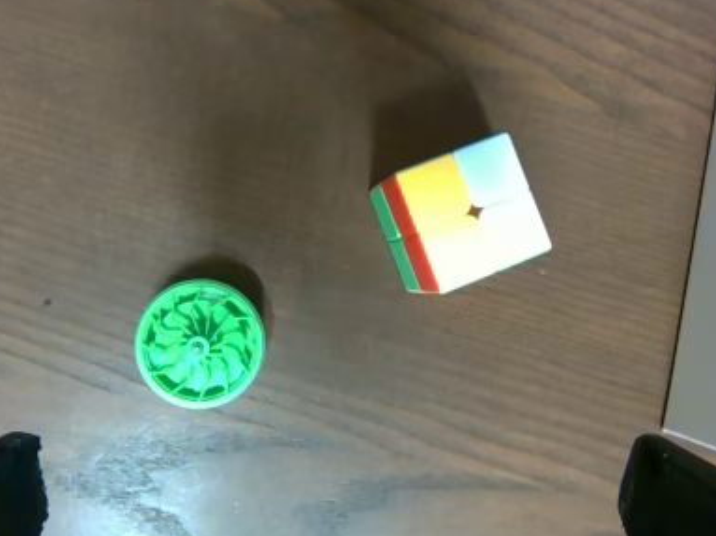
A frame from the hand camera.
Need depth of the surface at x=400, y=439 from the camera. No need to be exact.

I'd estimate 0.28 m.

What's the distance from my viewpoint to the surface at x=305, y=479? No need to be exact.

0.27 m, roughly.

How far is the surface at x=619, y=256 away from the surface at x=279, y=68? No need to be exact.

Approximately 0.19 m.

For this image, determine the depth of the surface at x=249, y=462. No need to be exact.

Looks like 0.27 m.

what's the real distance the surface at x=400, y=439 to the surface at x=305, y=479
No need to be exact.

Looks like 0.05 m.

What's the distance between the surface at x=146, y=167 and the surface at x=249, y=462? No need to be exact.

The distance is about 0.14 m.

How far into the scene is the surface at x=279, y=68, counting from the camera? No need to be exact.

I'd estimate 0.27 m.

How far from the camera would you say the surface at x=150, y=129 is? No need to be exact.

Close to 0.26 m.

